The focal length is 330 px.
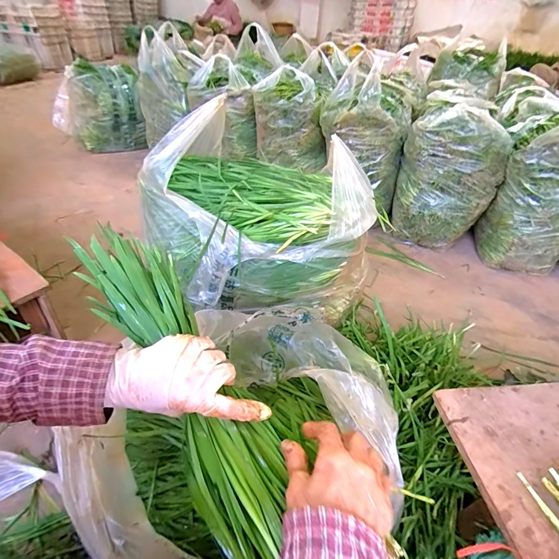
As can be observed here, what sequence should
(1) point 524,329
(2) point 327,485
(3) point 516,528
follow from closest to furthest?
(2) point 327,485 → (3) point 516,528 → (1) point 524,329

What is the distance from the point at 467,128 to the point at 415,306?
629mm

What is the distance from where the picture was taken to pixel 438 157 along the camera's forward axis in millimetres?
1189

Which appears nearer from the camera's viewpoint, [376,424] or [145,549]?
[145,549]

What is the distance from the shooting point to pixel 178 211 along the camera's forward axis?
694 millimetres

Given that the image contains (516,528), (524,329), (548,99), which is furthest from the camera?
(548,99)

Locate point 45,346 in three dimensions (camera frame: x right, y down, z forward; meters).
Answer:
(-0.230, 0.065, 0.324)

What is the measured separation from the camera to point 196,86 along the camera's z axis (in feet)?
4.907

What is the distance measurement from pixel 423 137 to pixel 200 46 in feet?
5.412

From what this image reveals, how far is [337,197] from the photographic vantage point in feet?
1.864

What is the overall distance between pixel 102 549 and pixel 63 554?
0.768ft

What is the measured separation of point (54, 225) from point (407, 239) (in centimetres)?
147.8

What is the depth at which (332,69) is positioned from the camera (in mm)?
1643

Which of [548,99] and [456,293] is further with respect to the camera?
[548,99]

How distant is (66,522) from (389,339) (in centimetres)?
73.7

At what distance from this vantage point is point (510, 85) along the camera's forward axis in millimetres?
1622

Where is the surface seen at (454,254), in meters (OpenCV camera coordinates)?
(0.725, -0.105, 1.366)

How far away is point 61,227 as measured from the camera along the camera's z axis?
55.63 inches

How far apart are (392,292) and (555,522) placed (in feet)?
2.775

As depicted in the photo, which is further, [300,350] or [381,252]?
[381,252]

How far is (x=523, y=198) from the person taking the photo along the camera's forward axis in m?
1.121

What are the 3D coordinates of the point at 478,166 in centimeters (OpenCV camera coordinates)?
(69.7, -39.6, 115.8)

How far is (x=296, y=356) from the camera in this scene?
55.5 centimetres
